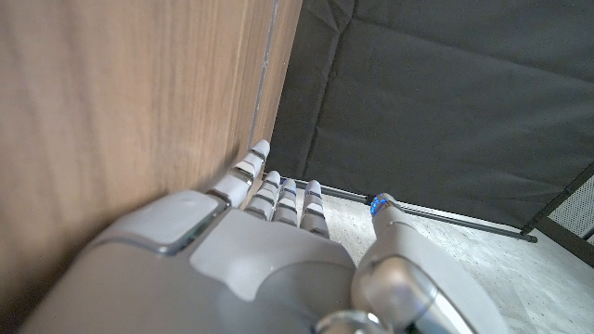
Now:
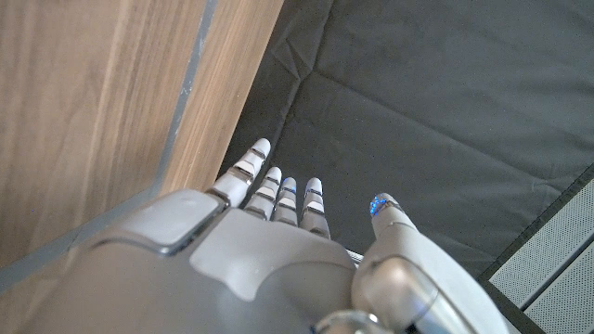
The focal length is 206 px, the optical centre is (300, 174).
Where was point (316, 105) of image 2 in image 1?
[358, 57]
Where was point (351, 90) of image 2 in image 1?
[396, 31]
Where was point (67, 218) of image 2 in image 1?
hidden
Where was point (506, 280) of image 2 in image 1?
[570, 213]
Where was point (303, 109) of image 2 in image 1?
[346, 65]
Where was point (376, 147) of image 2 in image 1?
[426, 90]
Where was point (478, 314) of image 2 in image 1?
on the gripper
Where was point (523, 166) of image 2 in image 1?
out of view
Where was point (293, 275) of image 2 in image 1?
on the gripper
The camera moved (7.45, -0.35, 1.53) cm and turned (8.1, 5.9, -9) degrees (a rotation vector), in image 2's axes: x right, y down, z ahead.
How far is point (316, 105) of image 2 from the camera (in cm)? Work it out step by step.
Match in image 1: (358, 57)
Lens distortion: small, but non-square pixels can throw off triangulation
Depth by eye ≈ 48.3 cm
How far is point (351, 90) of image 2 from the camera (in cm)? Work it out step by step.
Match in image 1: (396, 31)
Lens distortion: small, but non-square pixels can throw off triangulation
Depth by eye ≈ 47.1 cm
